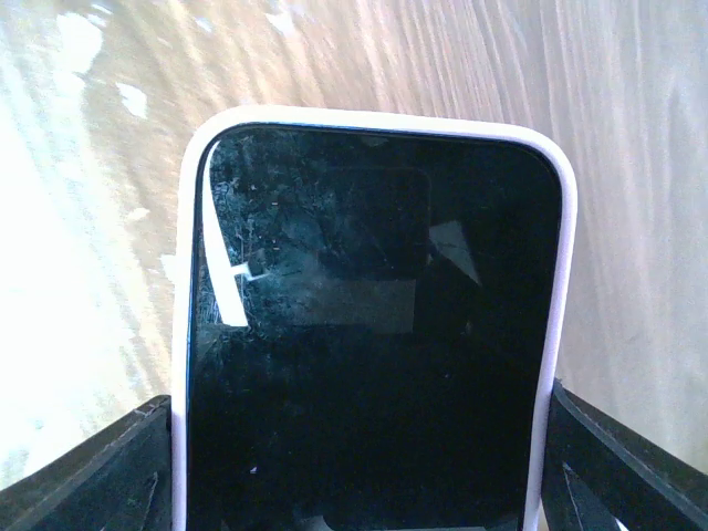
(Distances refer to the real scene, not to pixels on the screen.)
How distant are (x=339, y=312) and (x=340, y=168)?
0.085ft

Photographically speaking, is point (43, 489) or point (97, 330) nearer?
point (43, 489)

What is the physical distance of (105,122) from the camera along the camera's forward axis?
0.120 m

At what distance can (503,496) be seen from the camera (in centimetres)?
8.5

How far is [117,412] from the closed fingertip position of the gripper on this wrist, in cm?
8.3

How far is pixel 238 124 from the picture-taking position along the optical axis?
7.7cm

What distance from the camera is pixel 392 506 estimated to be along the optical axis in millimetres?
84

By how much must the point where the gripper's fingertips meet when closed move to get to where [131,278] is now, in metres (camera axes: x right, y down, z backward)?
(-0.067, -0.030, -0.032)

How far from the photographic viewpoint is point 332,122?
0.252 feet

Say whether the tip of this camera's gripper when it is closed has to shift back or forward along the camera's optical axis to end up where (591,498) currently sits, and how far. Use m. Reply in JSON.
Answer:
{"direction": "back", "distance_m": 0.019}

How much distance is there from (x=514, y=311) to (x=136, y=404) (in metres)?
0.116

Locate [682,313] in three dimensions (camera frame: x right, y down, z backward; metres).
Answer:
(0.156, 0.022, -0.205)

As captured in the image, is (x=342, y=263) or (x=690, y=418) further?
(x=690, y=418)

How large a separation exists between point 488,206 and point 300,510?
0.222ft

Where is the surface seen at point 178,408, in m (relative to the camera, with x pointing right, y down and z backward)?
(-0.033, 0.026, -0.080)

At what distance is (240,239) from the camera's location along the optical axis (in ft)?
0.258

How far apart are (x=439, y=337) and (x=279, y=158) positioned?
4.4 cm

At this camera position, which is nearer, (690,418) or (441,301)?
(441,301)

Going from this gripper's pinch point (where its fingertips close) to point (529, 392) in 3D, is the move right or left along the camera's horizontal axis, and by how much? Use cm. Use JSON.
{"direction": "right", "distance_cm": 3.3}

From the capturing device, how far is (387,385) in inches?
3.20

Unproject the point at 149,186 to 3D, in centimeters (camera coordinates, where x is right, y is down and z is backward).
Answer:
(-6.0, -2.4, -12.6)

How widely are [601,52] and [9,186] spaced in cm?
20.8

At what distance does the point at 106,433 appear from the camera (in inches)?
2.81

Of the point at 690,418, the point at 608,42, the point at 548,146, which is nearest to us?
the point at 548,146

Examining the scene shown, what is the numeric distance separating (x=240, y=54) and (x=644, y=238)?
0.182 metres

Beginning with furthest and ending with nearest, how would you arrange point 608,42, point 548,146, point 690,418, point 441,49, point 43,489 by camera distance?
point 690,418, point 608,42, point 441,49, point 548,146, point 43,489

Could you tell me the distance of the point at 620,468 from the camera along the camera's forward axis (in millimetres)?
62
